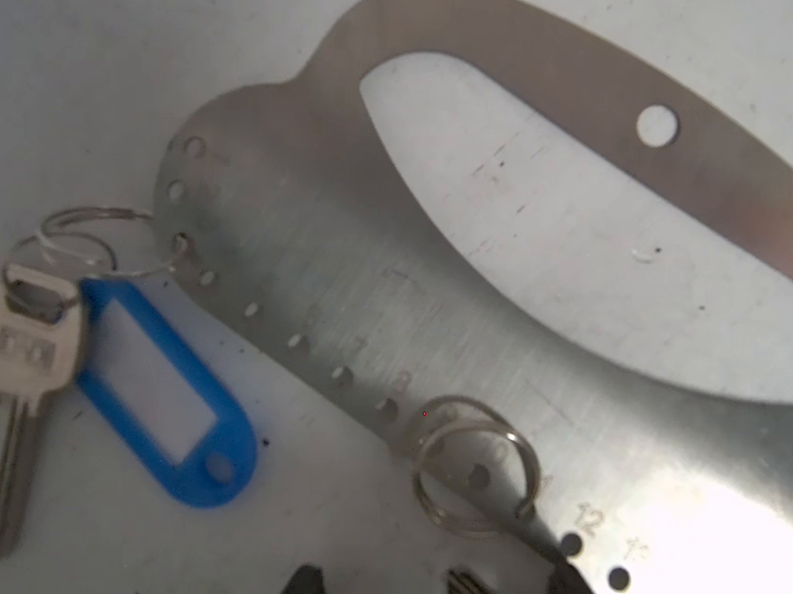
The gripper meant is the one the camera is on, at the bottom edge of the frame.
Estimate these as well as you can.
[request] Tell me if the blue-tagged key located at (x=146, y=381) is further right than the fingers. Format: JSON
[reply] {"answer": false}
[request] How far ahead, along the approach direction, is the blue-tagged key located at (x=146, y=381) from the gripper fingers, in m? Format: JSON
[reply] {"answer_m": 0.022}
